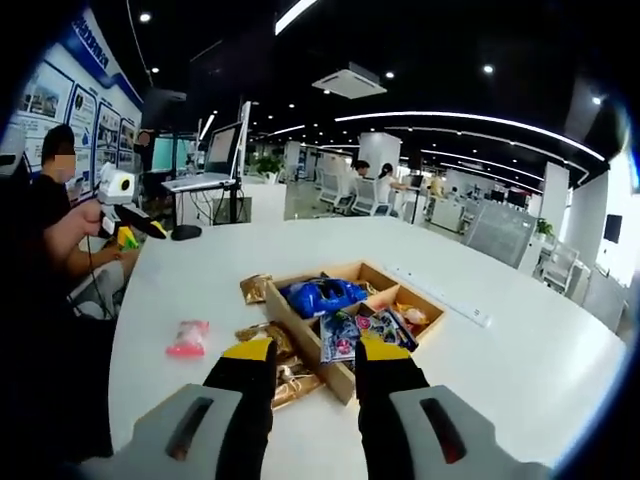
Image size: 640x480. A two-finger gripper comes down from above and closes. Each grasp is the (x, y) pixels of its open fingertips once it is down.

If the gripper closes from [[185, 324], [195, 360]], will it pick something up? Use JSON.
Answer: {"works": true}

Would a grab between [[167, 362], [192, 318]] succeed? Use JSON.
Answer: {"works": true}

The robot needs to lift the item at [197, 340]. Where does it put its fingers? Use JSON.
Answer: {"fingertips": [[187, 363], [200, 317]]}

